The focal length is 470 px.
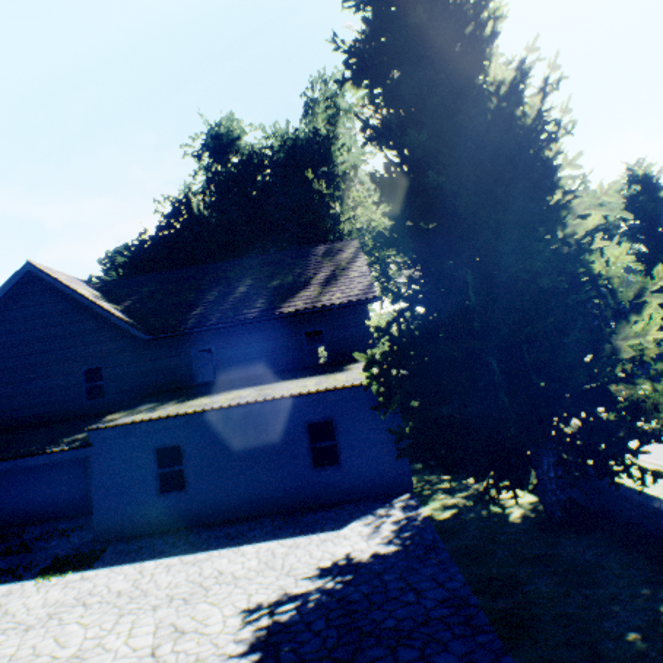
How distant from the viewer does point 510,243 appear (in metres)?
9.50

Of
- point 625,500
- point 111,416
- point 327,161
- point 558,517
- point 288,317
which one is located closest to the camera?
point 625,500

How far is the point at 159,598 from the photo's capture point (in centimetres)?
1005

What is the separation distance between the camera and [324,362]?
20718 mm

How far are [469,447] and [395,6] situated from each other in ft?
38.1

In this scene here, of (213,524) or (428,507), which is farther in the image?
(213,524)

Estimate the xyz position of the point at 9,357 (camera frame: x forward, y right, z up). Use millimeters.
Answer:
(21163, -14671, -1074)

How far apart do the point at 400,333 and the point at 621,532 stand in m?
5.43

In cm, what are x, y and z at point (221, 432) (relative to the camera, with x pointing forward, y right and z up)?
(1562, -362, -322)

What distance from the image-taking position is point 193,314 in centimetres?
2177

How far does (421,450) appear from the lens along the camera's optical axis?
10.3 m

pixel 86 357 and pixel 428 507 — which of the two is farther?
pixel 86 357

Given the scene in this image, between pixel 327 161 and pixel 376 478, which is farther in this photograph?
pixel 327 161

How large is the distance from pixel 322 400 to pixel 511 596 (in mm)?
8554

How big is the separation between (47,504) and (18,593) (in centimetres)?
1001

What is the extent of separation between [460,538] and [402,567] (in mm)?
1728

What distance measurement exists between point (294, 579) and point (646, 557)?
6.29m

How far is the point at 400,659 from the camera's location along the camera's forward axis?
21.9 ft

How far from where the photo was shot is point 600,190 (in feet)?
35.3

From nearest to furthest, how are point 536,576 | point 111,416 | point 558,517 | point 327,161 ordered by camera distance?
point 536,576 < point 558,517 < point 111,416 < point 327,161

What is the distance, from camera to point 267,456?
1551 centimetres

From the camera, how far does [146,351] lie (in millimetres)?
21013

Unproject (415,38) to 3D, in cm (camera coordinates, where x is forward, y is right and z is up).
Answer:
(1088, 207, 726)
